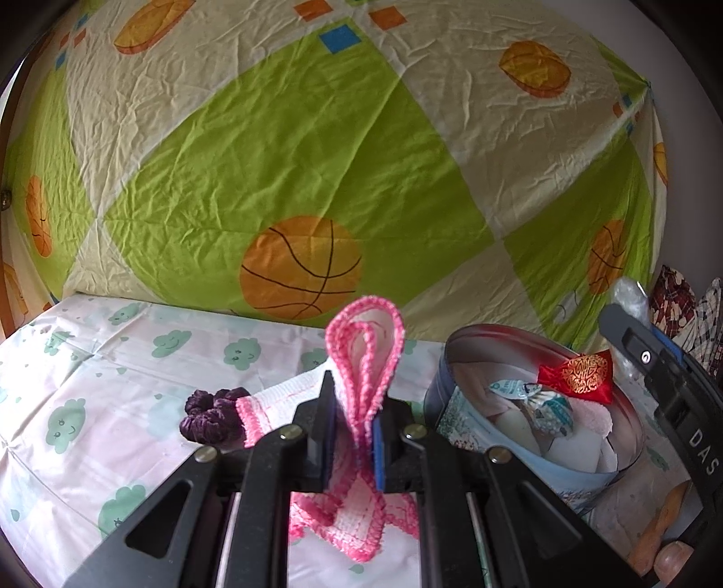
When the point at (409, 387) and the point at (180, 405) are compared by camera distance, the farther is the point at (409, 387).
Measured from the camera, the farther of the point at (288, 120) and the point at (223, 399) is the point at (288, 120).
The depth of the point at (236, 291) exceeds that of the point at (451, 380) by 12.4 cm.
Seen from the camera, the point at (553, 138) lies at a depth of 26.2 cm.
The estimated distance from the point at (451, 380) to the point at (180, 405) is 23.8 cm.
